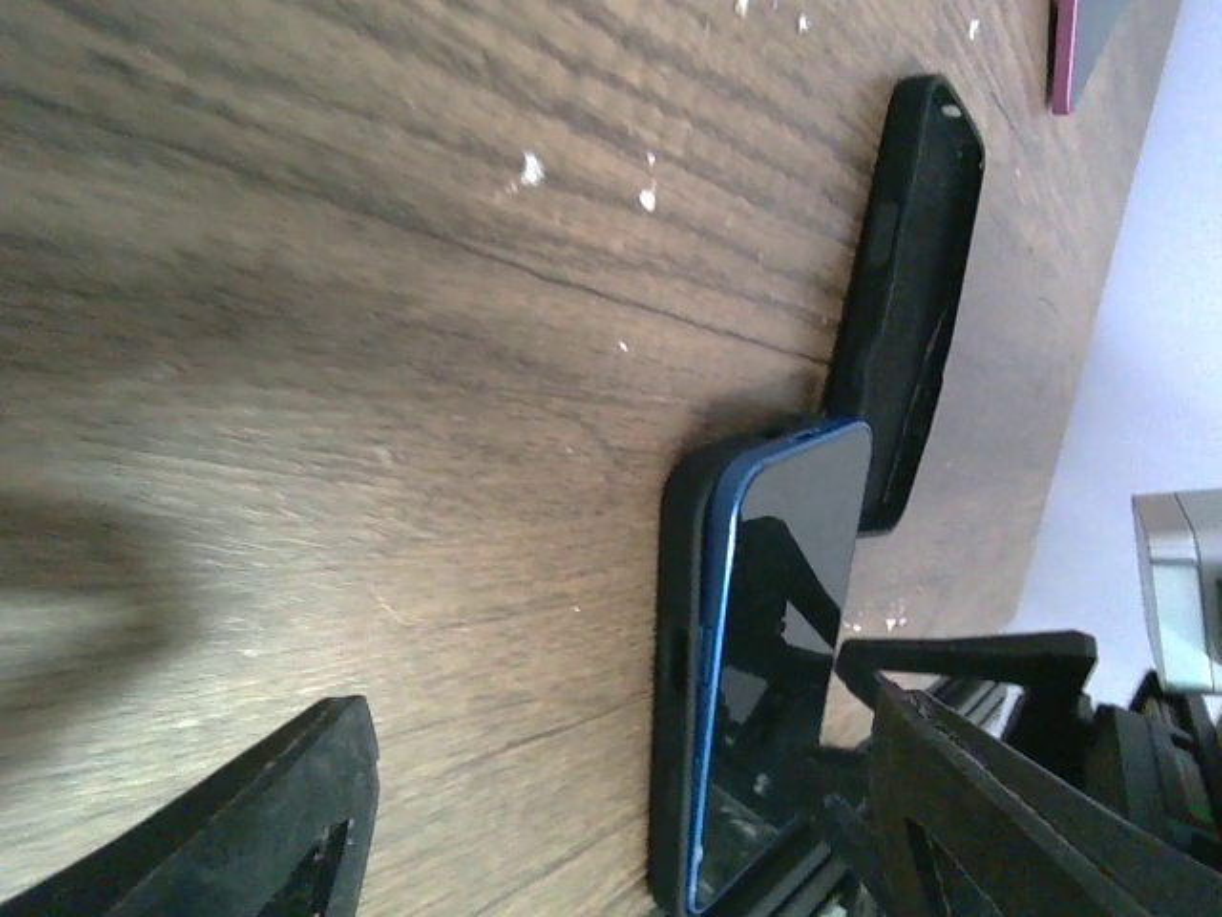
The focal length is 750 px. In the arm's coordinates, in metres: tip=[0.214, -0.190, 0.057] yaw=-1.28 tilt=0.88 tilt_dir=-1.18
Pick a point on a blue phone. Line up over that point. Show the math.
Blue phone: pixel (783, 511)
Going straight down, the gripper lands at: (387, 606)
Error right in the picture ~ 0.106 m
Error up in the picture ~ -0.014 m (measured in the arm's xy plane; from this camera angle, the point appears above the landing spot)
Picture right, in the arm's axes = (cos(yaw), sin(yaw)) = (cos(-1.28), sin(-1.28)) = (0.287, -0.958)
Picture up, in the arm's axes = (-sin(yaw), cos(yaw)) = (0.958, 0.287)
Move = error right * picture right + error up * picture up = 0.106 * (0.287, -0.958) + (-0.014) * (0.958, 0.287) = (0.017, -0.106) m
Target = tip + move = (0.214, -0.190) + (0.017, -0.106) = (0.231, -0.296) m
Length of the move = sqrt(0.017**2 + (-0.106)**2) = 0.107 m
Lined up already (within 0.02 m)? 0.107 >= 0.02, so no
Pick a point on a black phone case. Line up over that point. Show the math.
Black phone case: pixel (913, 344)
Going straight down, the gripper lands at: (387, 606)
Error right in the picture ~ 0.225 m
Error up in the picture ~ 0.009 m
Picture right, in the arm's axes = (cos(yaw), sin(yaw)) = (cos(-1.28), sin(-1.28)) = (0.287, -0.958)
Picture up, in the arm's axes = (-sin(yaw), cos(yaw)) = (0.958, 0.287)
Move = error right * picture right + error up * picture up = 0.225 * (0.287, -0.958) + 0.009 * (0.958, 0.287) = (0.073, -0.213) m
Target = tip + move = (0.214, -0.190) + (0.073, -0.213) = (0.287, -0.403) m
Length of the move = sqrt(0.073**2 + (-0.213)**2) = 0.225 m
Lined up already (within 0.02 m)? 0.225 >= 0.02, so no
